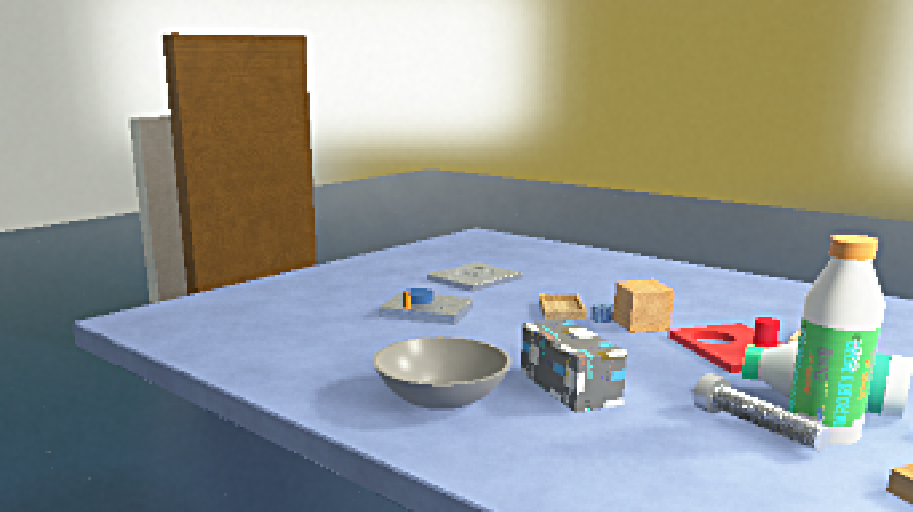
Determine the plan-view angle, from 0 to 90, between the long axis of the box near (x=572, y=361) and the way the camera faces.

roughly 23°

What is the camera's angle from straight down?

roughly 77°

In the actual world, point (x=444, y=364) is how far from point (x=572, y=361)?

roughly 12.9 cm

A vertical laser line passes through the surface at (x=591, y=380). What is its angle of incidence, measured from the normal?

roughly 90°

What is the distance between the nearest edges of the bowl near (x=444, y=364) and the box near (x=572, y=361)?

roughly 3.2 cm

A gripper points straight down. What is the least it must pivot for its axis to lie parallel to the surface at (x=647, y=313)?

roughly 0°

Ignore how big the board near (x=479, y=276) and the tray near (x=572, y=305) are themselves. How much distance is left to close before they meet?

roughly 9.1 cm

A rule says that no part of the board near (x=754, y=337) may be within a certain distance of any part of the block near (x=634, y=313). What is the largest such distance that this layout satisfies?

roughly 2.0 cm

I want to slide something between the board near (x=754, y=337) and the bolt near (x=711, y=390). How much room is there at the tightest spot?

roughly 8.1 cm

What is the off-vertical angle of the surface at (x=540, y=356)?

roughly 1°

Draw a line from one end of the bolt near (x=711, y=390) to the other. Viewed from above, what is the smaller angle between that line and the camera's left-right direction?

roughly 57°

